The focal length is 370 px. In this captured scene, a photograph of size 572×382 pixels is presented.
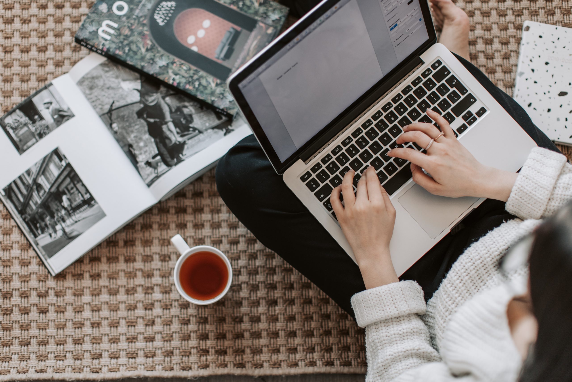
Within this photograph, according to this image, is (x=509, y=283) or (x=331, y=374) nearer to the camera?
(x=509, y=283)

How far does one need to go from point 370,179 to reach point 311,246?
15 centimetres

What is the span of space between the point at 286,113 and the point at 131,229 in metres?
0.48

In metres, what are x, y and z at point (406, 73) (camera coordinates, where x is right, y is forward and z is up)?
(0.20, 0.61, 0.19)

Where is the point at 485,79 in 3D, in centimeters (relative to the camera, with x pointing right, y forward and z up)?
(35, 65, 20)

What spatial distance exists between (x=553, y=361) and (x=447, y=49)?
0.47 meters

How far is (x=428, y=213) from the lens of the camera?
1.94 ft

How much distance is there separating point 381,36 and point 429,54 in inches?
4.9

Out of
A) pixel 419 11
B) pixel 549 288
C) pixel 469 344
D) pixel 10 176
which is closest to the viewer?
pixel 549 288

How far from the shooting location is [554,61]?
0.79 metres

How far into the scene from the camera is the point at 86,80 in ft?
2.51

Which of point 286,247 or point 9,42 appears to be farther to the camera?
point 9,42

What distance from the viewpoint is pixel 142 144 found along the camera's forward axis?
75 cm

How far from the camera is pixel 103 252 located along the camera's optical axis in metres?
0.80

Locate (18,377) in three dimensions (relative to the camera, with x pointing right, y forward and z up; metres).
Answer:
(-0.56, 0.77, -0.39)

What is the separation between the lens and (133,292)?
0.79 m

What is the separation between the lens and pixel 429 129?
1.91 feet

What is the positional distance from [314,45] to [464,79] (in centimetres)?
29

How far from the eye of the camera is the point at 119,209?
0.75 meters

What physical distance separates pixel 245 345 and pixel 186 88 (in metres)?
0.55

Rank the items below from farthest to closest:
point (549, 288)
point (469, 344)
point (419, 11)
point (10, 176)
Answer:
point (10, 176) > point (419, 11) > point (469, 344) > point (549, 288)

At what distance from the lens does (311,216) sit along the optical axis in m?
0.62
